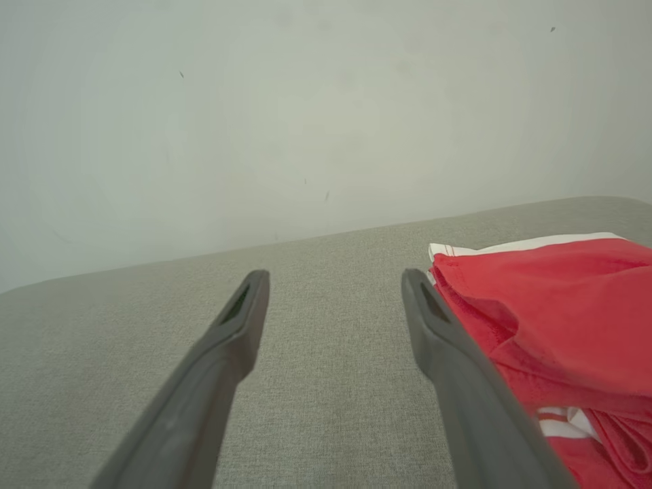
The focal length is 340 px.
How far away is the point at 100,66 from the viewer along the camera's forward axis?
0.520 m

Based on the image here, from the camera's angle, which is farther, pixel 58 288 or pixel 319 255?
pixel 58 288

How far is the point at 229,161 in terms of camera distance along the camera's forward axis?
0.580 m

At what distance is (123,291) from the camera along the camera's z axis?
0.422 meters

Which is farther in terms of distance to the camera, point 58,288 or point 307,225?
point 307,225

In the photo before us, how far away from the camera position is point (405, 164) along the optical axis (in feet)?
1.809

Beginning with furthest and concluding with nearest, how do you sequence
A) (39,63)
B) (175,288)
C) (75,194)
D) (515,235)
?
(75,194) → (39,63) → (175,288) → (515,235)

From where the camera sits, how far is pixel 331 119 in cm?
52.8

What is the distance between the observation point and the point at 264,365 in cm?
26.2

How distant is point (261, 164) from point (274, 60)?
16.2 centimetres

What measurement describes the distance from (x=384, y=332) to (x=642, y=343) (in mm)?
159

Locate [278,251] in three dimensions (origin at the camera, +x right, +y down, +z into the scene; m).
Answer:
(-0.059, 0.009, 0.430)

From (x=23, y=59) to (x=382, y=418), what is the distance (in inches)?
28.40

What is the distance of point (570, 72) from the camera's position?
1.502ft

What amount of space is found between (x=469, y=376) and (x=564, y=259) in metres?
0.194

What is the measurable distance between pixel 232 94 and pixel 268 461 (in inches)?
19.59

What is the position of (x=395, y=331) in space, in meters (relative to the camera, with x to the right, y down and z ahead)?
(0.055, 0.069, 0.261)

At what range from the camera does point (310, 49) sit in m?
0.481

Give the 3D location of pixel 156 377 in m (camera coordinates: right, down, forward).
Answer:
(-0.137, 0.108, 0.278)

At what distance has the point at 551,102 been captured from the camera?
481 mm

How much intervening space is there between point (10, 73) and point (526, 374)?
79.0 cm

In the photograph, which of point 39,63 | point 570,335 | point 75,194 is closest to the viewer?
point 570,335

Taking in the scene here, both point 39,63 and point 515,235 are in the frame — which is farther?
point 39,63
